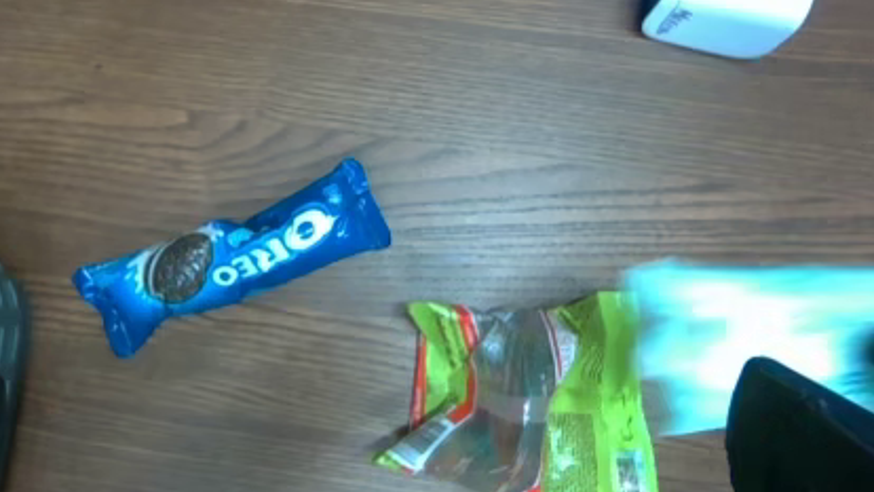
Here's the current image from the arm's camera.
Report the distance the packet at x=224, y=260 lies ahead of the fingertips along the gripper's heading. 28.1 centimeters
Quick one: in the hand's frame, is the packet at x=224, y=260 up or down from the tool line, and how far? down 17.4 centimeters
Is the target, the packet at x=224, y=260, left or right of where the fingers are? left
